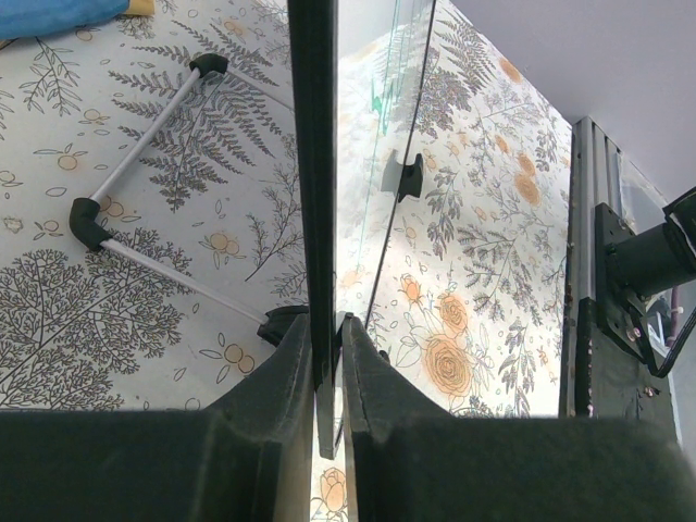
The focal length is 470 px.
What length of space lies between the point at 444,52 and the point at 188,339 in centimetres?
44.3

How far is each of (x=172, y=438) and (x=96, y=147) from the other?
0.777ft

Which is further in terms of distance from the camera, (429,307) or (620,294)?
(620,294)

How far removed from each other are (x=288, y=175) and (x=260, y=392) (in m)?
0.228

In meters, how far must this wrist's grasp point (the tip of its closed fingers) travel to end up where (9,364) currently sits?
0.124

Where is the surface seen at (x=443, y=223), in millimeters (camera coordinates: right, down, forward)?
(75, -30, 371)

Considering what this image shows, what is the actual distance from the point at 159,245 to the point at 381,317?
0.136 m

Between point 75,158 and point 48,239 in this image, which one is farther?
point 75,158

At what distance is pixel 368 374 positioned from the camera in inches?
3.73

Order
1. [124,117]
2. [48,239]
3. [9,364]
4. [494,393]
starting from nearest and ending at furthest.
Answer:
[9,364], [48,239], [124,117], [494,393]

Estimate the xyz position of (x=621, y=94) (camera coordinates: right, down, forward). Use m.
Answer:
(0.389, -0.238, 0.671)

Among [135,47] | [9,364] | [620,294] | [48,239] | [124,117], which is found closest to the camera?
[9,364]

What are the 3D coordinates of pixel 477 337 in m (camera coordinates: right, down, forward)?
(0.092, 0.054, 0.333)

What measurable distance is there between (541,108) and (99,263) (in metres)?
0.583

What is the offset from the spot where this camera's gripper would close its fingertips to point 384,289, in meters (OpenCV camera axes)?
(0.029, -0.002, 0.152)

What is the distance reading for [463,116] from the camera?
47.6 cm

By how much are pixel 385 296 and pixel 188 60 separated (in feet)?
0.635

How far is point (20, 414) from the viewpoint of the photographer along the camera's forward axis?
0.107 ft

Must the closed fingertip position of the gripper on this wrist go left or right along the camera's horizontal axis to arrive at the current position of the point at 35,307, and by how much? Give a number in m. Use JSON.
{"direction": "left", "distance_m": 0.120}

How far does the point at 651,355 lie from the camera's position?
44.9 cm

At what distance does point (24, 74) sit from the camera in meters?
0.224

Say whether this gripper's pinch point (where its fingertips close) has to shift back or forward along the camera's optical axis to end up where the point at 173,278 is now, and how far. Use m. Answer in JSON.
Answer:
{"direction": "forward", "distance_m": 0.060}

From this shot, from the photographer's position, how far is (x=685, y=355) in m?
0.525

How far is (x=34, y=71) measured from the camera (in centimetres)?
22.7

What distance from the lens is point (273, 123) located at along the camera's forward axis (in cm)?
31.0

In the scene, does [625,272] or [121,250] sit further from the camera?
[625,272]

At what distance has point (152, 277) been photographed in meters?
0.216
